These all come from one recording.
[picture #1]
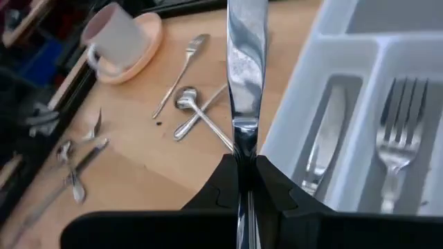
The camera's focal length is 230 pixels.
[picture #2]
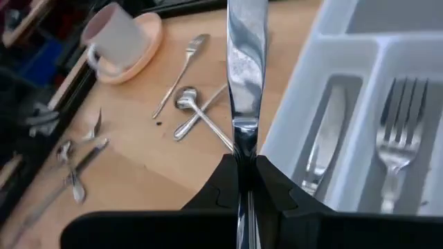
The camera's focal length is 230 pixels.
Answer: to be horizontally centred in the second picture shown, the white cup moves right.
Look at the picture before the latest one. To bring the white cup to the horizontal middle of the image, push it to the right.
